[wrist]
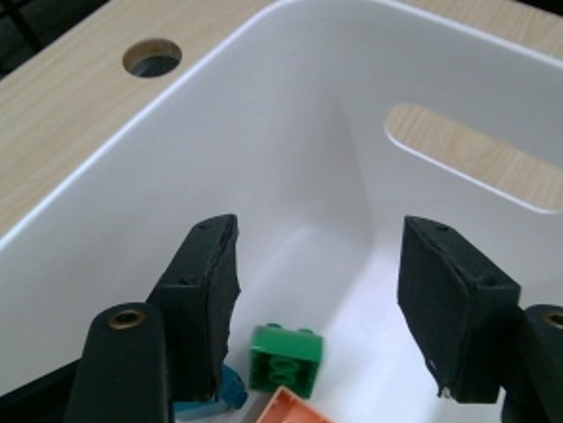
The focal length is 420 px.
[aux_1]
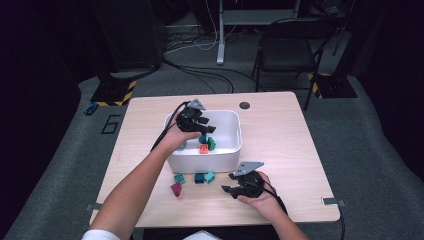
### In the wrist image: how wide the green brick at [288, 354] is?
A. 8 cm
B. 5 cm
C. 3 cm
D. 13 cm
C

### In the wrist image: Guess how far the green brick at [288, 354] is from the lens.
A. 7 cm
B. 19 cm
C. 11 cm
B

